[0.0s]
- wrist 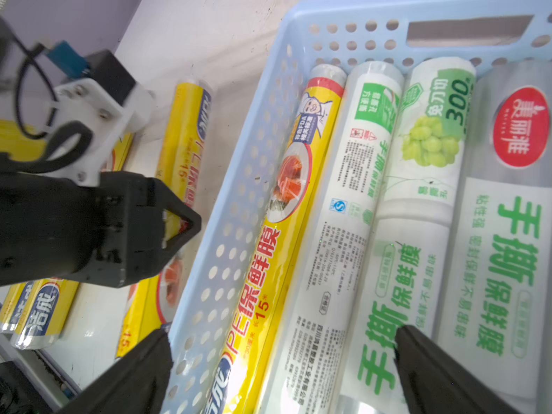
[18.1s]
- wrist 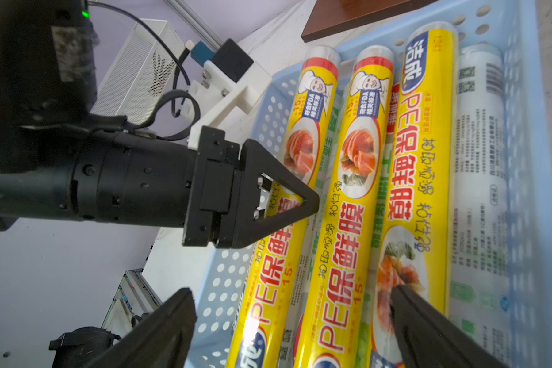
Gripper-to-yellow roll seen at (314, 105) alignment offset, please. Right 0.8 in / up 2.3 in
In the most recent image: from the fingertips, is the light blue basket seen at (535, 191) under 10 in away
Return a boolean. True
